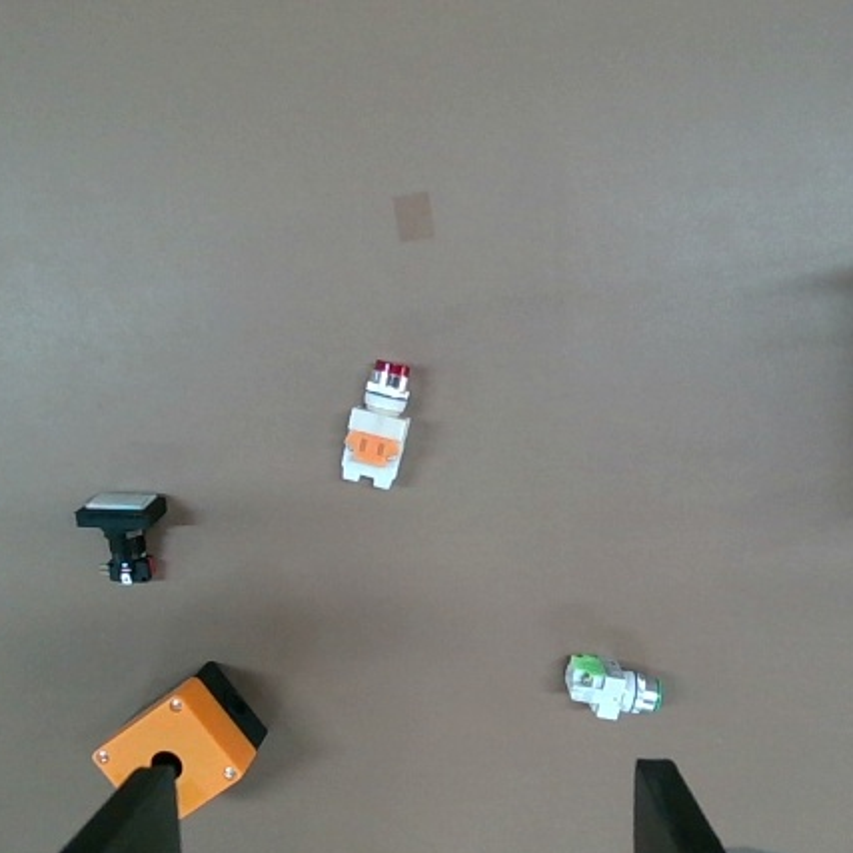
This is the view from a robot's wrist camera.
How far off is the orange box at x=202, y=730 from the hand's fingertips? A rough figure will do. About 0.39 m straight-line.
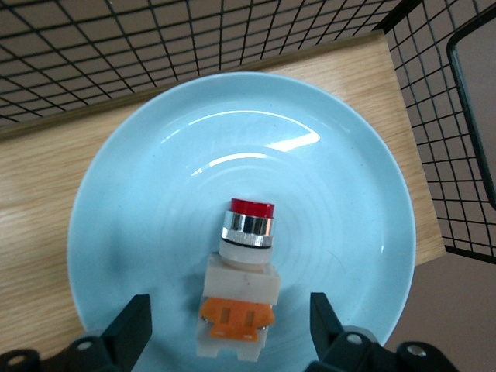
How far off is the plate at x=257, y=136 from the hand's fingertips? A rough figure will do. About 0.09 m straight-line.
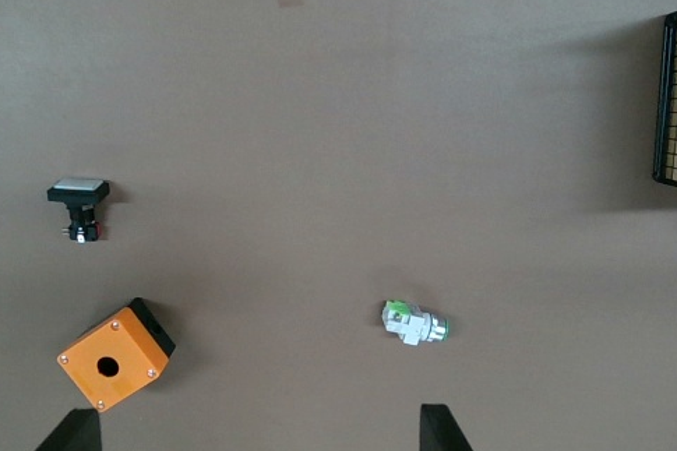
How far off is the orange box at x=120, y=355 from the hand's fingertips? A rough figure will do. About 0.40 m straight-line.
